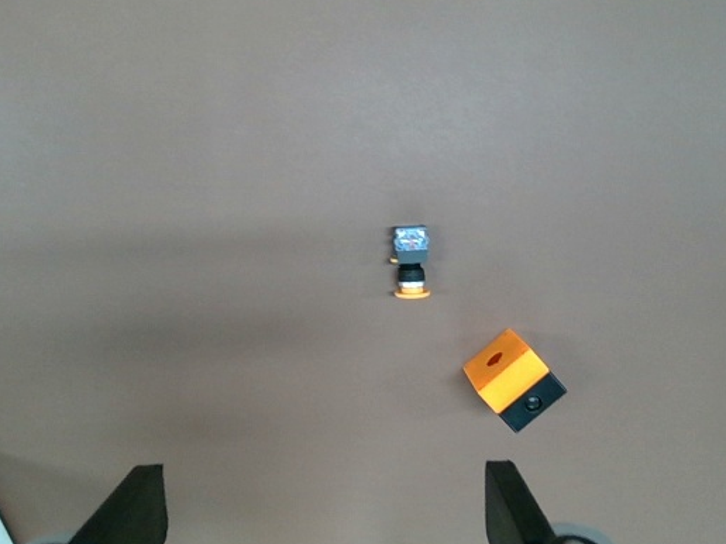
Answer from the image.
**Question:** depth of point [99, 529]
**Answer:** about 117 millimeters

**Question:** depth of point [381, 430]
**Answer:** about 643 millimeters

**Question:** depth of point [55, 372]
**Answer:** about 610 millimeters

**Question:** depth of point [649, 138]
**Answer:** about 586 millimeters

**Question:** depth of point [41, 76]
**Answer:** about 550 millimeters

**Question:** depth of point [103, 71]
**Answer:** about 551 millimeters

